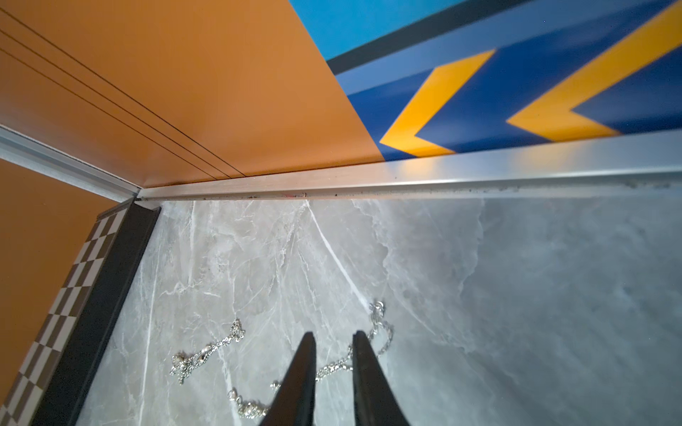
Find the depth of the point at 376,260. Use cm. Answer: It's about 15.7 cm away.
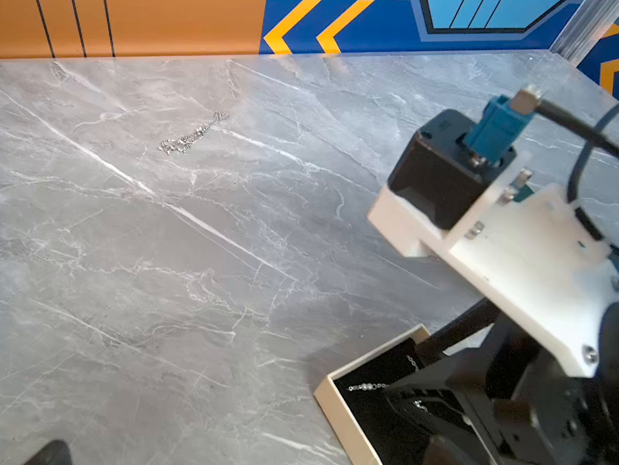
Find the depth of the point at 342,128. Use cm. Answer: It's about 44.6 cm away.
